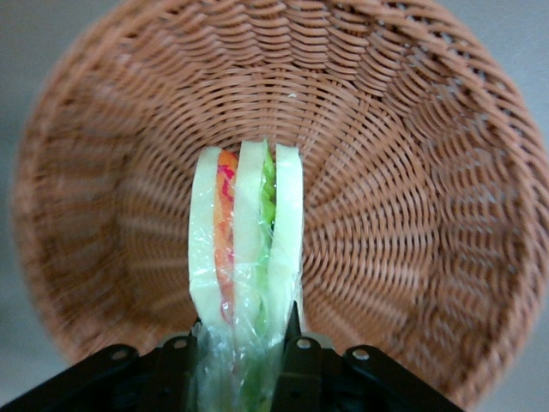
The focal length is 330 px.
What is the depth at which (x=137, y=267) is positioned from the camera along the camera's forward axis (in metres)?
0.24

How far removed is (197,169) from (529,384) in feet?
0.91

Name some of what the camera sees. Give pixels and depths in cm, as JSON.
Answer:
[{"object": "wedge", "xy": [249, 232], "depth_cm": 14.3}]

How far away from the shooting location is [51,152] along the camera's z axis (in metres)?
0.18

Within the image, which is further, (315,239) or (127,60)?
(315,239)

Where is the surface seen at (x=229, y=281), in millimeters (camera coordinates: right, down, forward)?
(-19, 29, 135)

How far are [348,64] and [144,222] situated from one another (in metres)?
0.16

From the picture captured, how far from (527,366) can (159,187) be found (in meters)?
0.29

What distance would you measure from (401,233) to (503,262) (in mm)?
55

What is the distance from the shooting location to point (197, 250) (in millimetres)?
140

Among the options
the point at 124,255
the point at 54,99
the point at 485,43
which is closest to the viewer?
the point at 54,99

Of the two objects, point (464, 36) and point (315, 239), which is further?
point (315, 239)

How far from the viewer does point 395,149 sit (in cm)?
19.8

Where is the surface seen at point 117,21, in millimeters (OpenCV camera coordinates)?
(-76, -89, 156)

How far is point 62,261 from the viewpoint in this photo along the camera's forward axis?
208 mm

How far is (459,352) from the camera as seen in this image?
197mm

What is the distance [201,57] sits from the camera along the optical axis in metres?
0.18

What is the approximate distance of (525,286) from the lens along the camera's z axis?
16.8 cm
